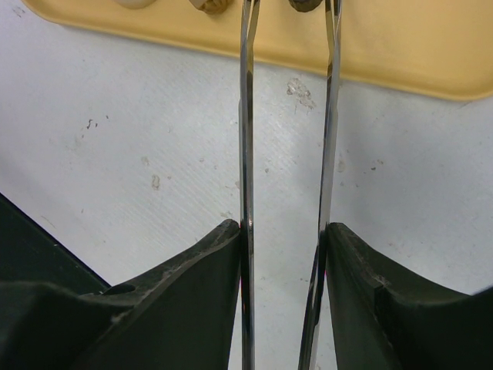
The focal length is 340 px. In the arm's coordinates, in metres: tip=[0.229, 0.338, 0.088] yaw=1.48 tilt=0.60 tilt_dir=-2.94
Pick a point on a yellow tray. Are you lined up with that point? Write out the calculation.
Yellow tray: at (447, 49)
Spot straight below the gripper: (307, 178)
Offset right in the image ≈ 0.076 m
Offset up in the image ≈ 0.078 m
Image right, in the arm's axes = (cos(yaw), sin(yaw)) = (cos(1.48), sin(1.48)) = (0.091, 0.996)
Image up, in the arm's axes = (-sin(yaw), cos(yaw)) = (-0.996, 0.091)
Move = offset right * image right + offset up * image up = 0.076 * (0.091, 0.996) + 0.078 * (-0.996, 0.091) = (-0.071, 0.083) m
Goal = tip + move = (0.229, 0.338) + (-0.071, 0.083) = (0.158, 0.421) m
Distance to move = sqrt((-0.071)^2 + 0.083^2) = 0.109 m
Lined up (within 0.02 m)? 0.109 >= 0.02, so no
